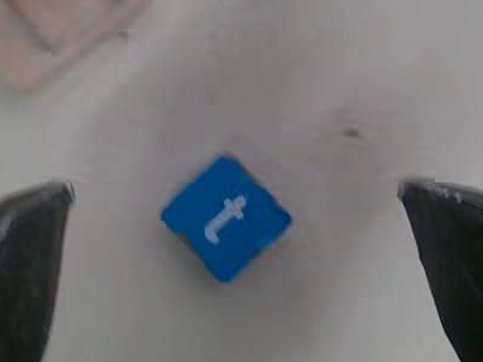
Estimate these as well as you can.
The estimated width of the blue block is 2.8 cm.
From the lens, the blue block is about 13.6 cm away.
